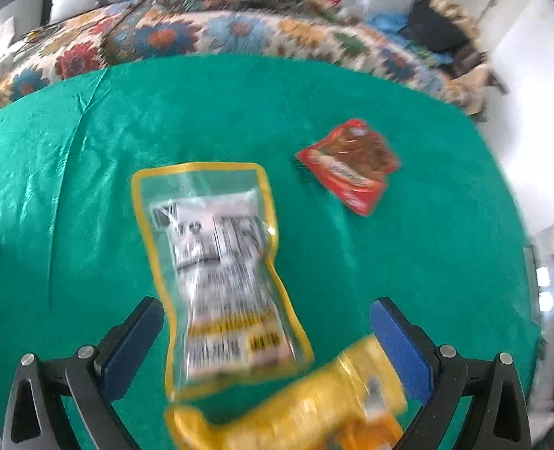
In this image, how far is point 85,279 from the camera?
0.418ft

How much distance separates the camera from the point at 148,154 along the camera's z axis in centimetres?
17.4

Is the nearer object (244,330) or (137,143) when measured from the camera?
(244,330)

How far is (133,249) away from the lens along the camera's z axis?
145 millimetres

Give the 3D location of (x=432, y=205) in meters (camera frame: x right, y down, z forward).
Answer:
(0.171, -0.022, 0.230)

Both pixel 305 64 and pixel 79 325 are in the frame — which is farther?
pixel 305 64

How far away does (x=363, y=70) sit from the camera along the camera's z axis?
21.03 inches

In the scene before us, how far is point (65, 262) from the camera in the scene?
0.126 m

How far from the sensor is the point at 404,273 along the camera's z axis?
0.187 meters

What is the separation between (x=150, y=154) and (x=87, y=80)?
17.8 centimetres

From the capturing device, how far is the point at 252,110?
0.711 ft

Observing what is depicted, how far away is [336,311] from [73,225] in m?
0.205

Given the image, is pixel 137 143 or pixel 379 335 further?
pixel 137 143

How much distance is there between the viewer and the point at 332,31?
532 mm

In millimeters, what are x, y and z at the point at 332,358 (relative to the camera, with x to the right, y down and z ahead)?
(39, 91, 148)

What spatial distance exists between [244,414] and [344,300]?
10.5 centimetres

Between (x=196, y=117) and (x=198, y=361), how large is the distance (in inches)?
7.69

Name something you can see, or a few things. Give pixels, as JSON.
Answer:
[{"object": "clear packet", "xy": [219, 272]}]
